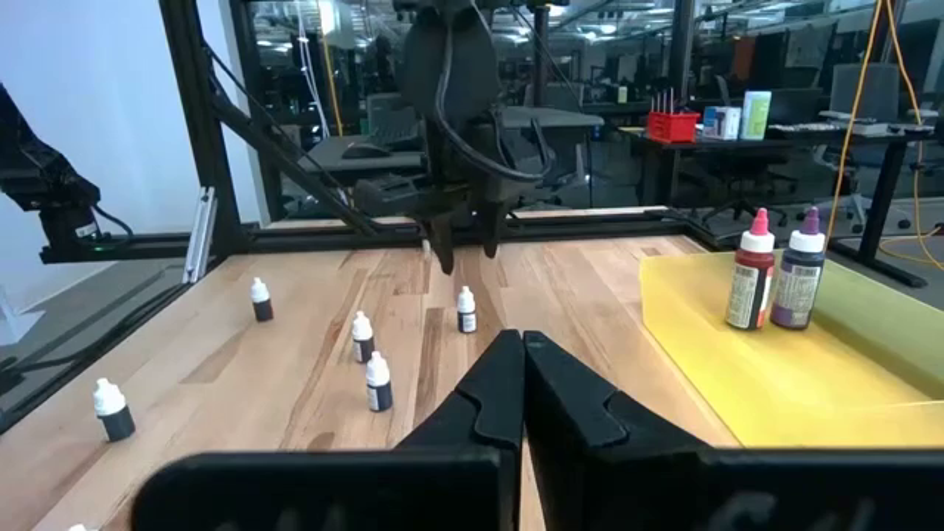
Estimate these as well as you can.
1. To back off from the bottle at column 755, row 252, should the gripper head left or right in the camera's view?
Left
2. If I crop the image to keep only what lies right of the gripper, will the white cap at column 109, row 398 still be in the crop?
No
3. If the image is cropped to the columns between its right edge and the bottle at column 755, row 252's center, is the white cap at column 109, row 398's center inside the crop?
No
